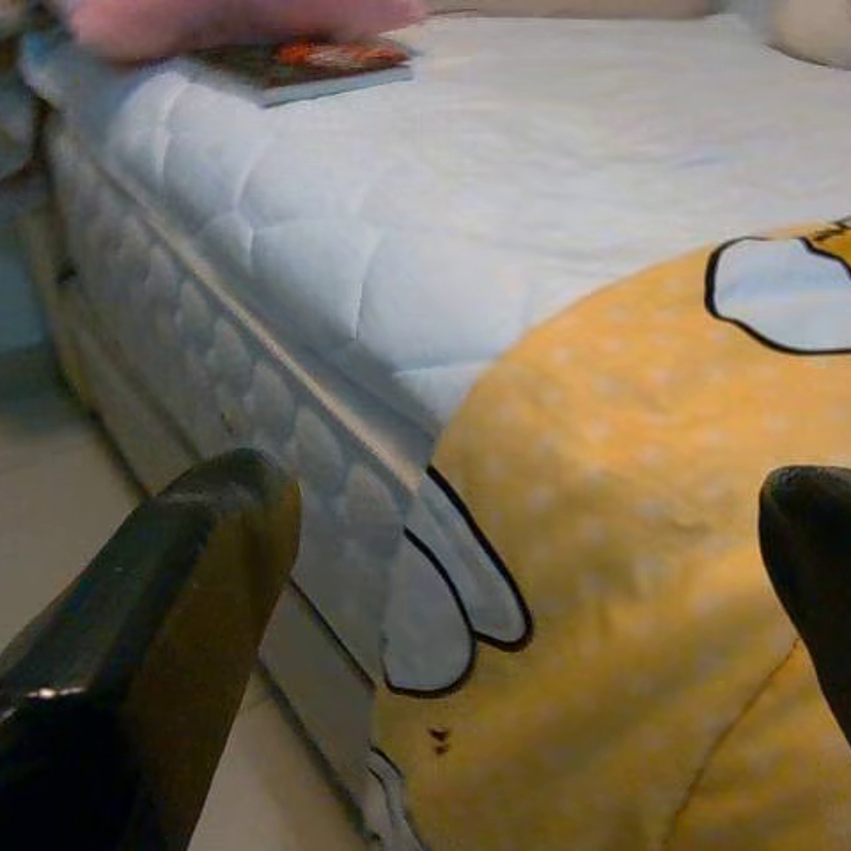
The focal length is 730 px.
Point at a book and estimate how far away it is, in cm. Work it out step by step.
Location: (296, 70)
Opposite edges: (220, 78), (408, 63)
Size in pixels = √((408 - 220)² + (78 - 63)²) = 189 px
Real size ≈ 19.7 cm
Depth = focal length · real size / size in pixels = 730 · 19.7 / 189 = 76.1 cm
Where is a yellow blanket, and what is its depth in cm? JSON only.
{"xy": [601, 678], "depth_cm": 28.5}
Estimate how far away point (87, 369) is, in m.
1.034
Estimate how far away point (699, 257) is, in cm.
43.3
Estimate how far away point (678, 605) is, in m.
0.271
